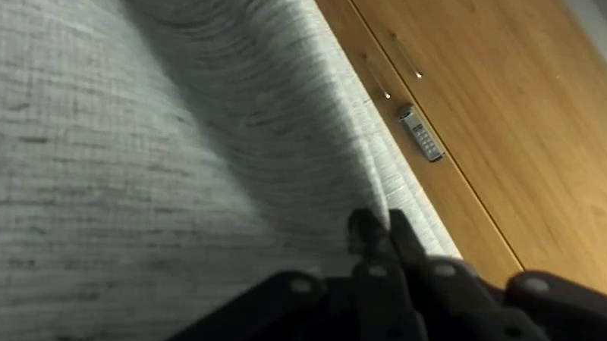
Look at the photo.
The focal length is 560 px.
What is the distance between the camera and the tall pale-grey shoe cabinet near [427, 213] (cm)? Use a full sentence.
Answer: I can't find the tall pale-grey shoe cabinet in this picture.
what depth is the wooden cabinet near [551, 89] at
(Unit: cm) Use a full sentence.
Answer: The estimated depth of the wooden cabinet near [551, 89] from the camera is 110.9 centimeters.
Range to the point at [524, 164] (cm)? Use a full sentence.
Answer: In camera coordinates, the point at [524, 164] has a depth of 115.2 centimeters.
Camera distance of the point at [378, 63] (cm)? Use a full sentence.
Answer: The estimated depth of the point at [378, 63] from the camera is 122.0 centimeters.
